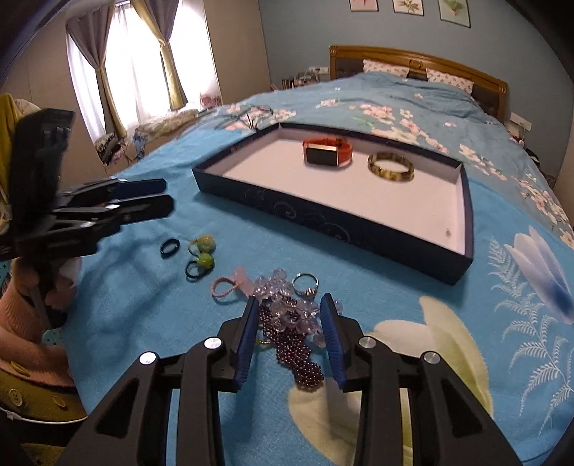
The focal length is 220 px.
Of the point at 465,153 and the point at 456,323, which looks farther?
the point at 465,153

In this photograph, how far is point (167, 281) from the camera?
0.554 feet

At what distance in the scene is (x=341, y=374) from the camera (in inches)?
2.67

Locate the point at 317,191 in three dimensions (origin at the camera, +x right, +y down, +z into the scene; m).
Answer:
(0.032, -0.060, 0.228)

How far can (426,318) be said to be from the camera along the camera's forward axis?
0.122 metres

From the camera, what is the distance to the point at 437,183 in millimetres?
223

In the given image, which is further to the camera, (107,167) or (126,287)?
(107,167)

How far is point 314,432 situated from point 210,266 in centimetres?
14.2

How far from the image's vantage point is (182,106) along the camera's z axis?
6.240ft

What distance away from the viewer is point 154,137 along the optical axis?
1.632 m

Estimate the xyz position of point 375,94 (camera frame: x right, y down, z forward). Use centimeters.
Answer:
(42.5, -74.4, 81.5)

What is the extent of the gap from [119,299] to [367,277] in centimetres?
21.7

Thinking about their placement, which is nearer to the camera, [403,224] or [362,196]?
[403,224]

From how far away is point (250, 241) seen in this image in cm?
19.0

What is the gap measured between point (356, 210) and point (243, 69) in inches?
109.73

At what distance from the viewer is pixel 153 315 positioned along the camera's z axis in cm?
14.6

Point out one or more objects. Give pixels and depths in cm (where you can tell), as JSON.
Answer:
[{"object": "shallow dark box", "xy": [323, 222], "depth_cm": 17.5}, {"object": "orange smartwatch", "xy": [324, 152], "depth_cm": 25.0}, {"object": "dark purple bead bracelet", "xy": [305, 362]}, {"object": "clear crystal strand", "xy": [306, 325]}, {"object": "amber bangle", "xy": [391, 166]}]

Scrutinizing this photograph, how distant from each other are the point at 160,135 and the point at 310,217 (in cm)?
221.3
